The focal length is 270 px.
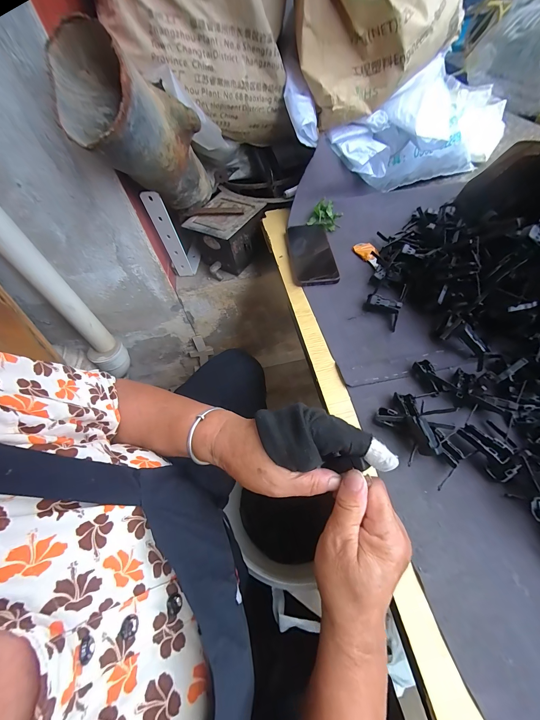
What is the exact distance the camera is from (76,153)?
38.5 centimetres

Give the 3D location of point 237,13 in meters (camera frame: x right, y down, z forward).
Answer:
(-0.050, -0.524, 0.404)

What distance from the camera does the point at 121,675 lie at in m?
0.169

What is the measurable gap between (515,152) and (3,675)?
2.348 ft

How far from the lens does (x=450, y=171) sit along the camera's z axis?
0.778 metres

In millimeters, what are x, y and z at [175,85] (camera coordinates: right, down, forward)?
(-148, -428, 416)

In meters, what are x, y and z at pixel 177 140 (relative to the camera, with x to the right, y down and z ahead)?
(-0.143, -0.339, 0.412)

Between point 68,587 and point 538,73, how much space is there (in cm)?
165.8

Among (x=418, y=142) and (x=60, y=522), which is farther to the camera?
(x=418, y=142)

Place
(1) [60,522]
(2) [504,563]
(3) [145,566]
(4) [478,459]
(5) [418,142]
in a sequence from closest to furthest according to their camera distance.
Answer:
(1) [60,522] < (3) [145,566] < (2) [504,563] < (4) [478,459] < (5) [418,142]

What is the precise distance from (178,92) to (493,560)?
728 mm

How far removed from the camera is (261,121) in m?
0.522

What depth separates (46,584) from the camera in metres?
0.158

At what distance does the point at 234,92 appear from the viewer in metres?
0.471

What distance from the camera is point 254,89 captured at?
1.583 feet

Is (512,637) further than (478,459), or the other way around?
(478,459)

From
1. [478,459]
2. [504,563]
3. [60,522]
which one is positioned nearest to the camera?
[60,522]

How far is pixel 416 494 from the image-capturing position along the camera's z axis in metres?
0.291

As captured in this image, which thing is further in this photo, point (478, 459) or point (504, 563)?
point (478, 459)

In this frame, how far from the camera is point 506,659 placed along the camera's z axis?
0.223 meters

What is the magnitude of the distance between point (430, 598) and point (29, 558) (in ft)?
1.013

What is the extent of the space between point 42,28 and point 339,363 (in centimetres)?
53.1

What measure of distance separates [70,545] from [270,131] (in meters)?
0.724
